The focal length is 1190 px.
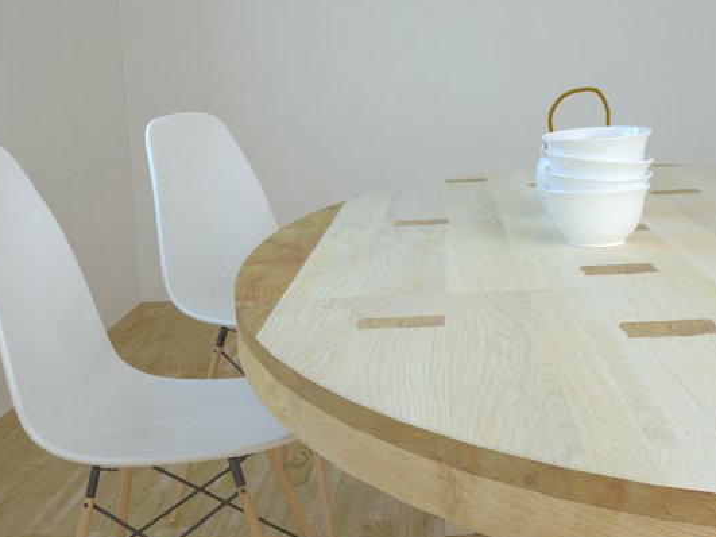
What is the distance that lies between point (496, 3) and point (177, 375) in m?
2.12

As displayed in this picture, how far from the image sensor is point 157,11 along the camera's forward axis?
16.7ft

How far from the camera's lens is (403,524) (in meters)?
2.62

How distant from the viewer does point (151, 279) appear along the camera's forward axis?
5.28 meters

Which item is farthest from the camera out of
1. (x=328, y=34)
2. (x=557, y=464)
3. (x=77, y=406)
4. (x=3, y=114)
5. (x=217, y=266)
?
(x=328, y=34)

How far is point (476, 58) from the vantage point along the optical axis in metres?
5.02

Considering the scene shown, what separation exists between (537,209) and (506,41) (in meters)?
3.07

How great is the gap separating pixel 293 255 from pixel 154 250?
3.63 meters

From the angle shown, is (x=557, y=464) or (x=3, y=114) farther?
(x=3, y=114)

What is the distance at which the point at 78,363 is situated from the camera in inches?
77.3

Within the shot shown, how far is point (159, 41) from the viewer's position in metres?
5.10

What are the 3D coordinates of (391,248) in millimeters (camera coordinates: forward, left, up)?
(1729, -49, 29)

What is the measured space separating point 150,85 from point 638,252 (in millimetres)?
3854

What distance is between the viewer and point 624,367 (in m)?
1.02

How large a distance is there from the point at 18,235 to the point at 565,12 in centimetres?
352

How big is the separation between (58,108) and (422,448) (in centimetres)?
360

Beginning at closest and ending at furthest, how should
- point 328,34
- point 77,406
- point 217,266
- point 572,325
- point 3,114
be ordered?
point 572,325 → point 77,406 → point 217,266 → point 3,114 → point 328,34

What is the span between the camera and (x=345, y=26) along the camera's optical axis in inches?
198

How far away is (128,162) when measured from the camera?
5.16 meters

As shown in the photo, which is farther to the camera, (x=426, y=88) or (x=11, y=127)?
(x=426, y=88)

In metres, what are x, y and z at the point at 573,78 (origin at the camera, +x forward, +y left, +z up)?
(5.00, -0.92, 0.80)

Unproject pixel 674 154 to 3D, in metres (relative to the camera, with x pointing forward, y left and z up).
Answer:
(5.03, -1.35, 0.49)
